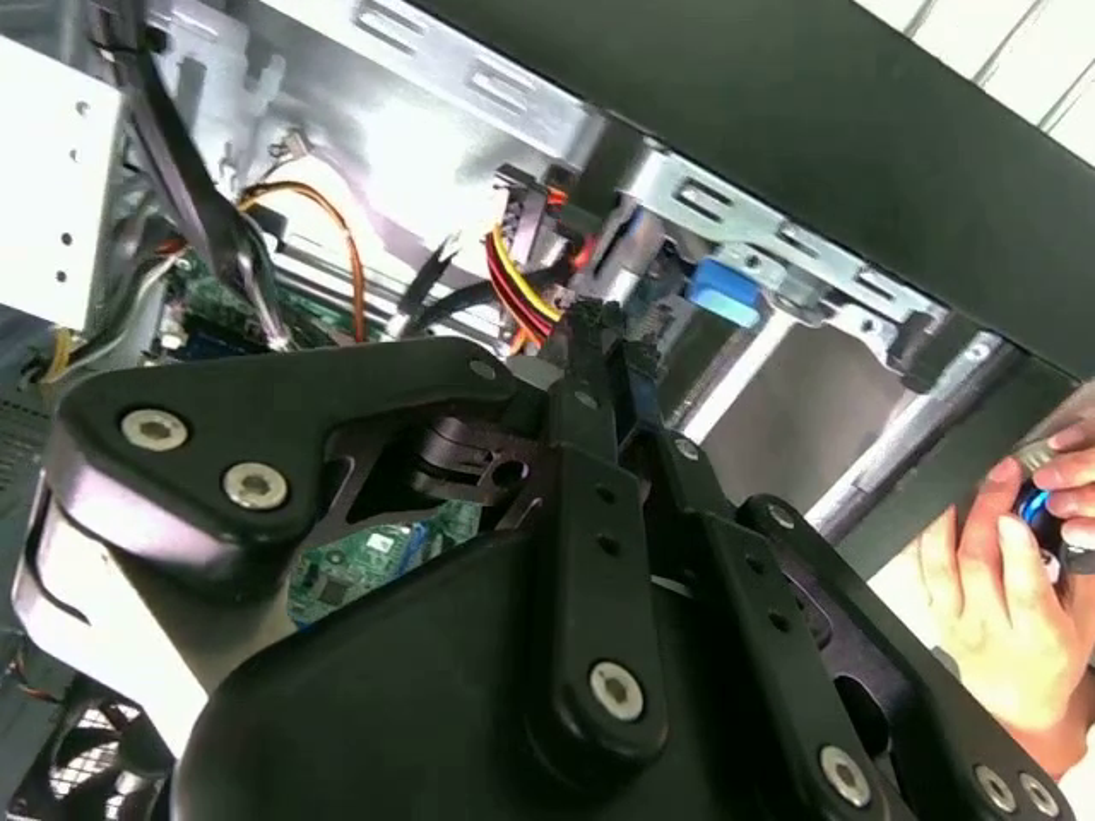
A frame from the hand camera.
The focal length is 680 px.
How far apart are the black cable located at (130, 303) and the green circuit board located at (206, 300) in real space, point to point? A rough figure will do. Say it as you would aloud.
thirty-six millimetres
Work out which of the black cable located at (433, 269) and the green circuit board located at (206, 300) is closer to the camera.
the black cable
